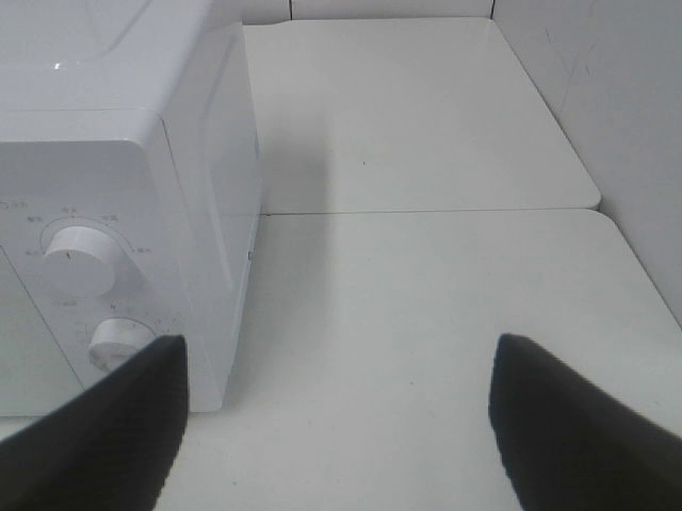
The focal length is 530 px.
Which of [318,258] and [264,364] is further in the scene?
[318,258]

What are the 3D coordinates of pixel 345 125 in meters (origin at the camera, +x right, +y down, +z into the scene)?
(0.007, -0.154, 0.746)

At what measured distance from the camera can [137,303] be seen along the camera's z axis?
1.052 ft

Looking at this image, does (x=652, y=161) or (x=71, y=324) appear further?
(x=652, y=161)

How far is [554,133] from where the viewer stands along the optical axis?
0.711 meters

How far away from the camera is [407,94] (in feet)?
2.653

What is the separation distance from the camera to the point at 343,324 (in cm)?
48.4

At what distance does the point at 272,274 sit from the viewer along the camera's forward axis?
1.749ft

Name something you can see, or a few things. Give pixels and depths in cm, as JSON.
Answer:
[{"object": "pale wall", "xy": [630, 108], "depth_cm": 54.7}]

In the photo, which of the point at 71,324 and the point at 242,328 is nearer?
the point at 71,324

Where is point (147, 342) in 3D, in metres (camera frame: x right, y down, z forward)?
(-0.119, 0.066, 0.330)

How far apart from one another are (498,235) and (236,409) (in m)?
0.322

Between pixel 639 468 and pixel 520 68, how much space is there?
2.909ft

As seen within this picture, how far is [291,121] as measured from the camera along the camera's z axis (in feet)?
2.476

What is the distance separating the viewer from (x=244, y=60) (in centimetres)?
53.4

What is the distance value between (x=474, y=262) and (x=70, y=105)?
1.291 feet

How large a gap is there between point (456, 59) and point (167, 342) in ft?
2.885

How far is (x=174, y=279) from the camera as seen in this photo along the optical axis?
0.308m
